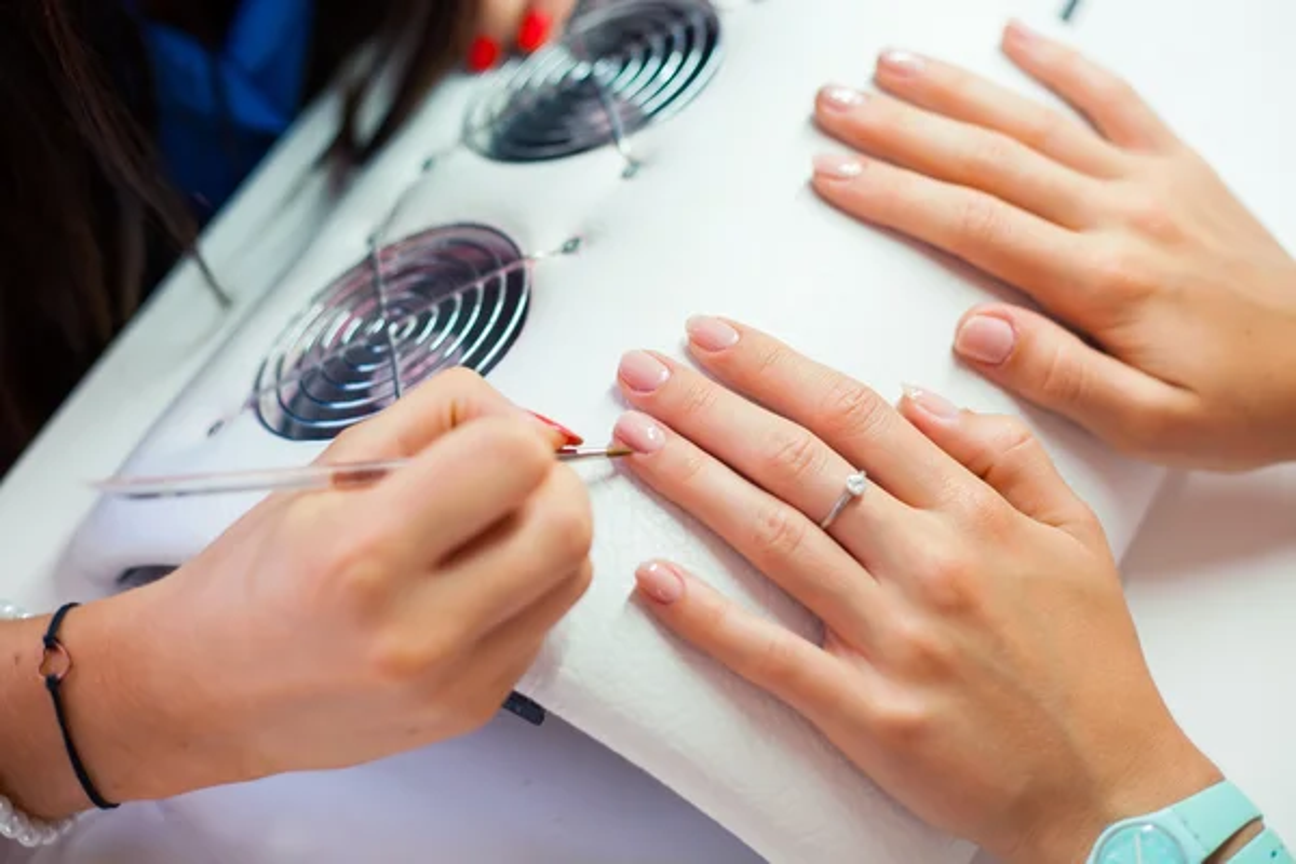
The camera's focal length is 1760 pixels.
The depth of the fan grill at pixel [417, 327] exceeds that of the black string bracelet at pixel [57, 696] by 91 millimeters.
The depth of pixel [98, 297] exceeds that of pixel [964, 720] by 180 millimeters.
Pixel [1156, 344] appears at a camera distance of 567 millimeters.
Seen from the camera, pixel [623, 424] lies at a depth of 514 millimeters.
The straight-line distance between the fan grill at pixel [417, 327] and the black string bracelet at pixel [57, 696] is 168 millimeters.
